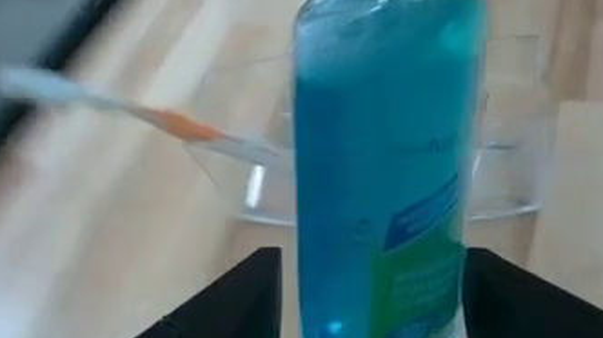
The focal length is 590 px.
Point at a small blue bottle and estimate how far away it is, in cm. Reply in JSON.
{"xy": [391, 20], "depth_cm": 7.9}
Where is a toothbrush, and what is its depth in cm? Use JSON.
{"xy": [31, 84], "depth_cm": 25.1}
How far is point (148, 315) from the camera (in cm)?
34.8
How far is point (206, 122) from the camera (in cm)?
43.2
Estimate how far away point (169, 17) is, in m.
0.526
